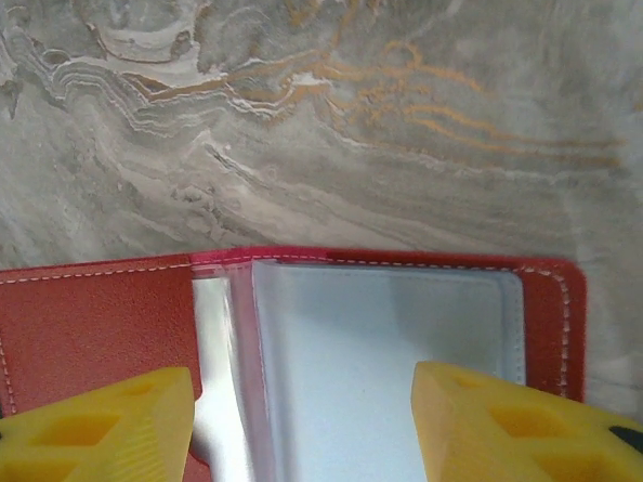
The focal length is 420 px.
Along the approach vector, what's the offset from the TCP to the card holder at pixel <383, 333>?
17 mm more.
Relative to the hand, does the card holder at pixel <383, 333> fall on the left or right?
Pretty sure it's right.
